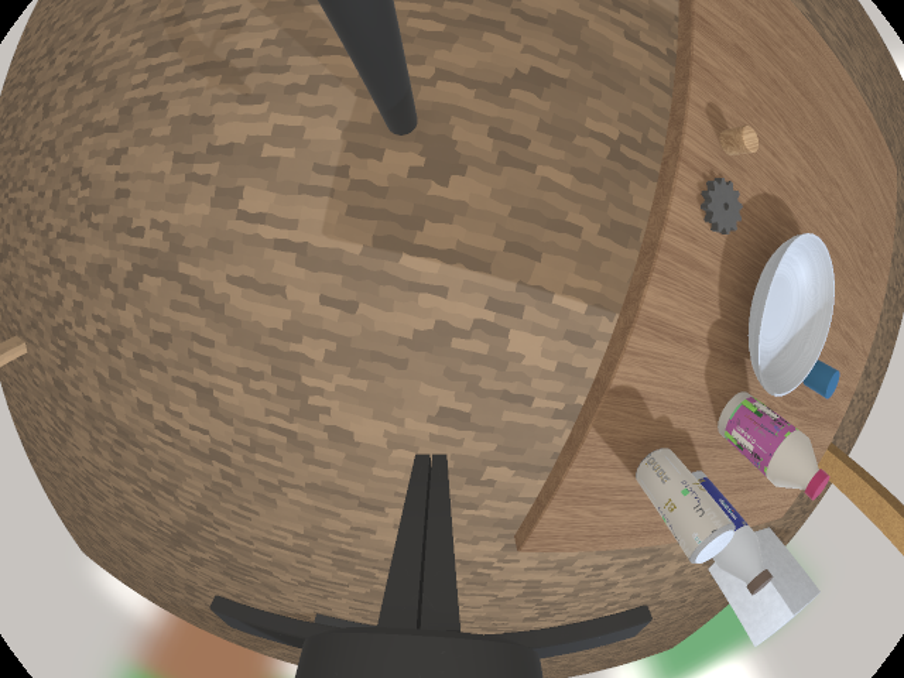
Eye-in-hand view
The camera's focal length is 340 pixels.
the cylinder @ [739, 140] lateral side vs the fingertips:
Right.
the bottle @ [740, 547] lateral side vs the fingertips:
Right.
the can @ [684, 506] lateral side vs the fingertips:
Right.
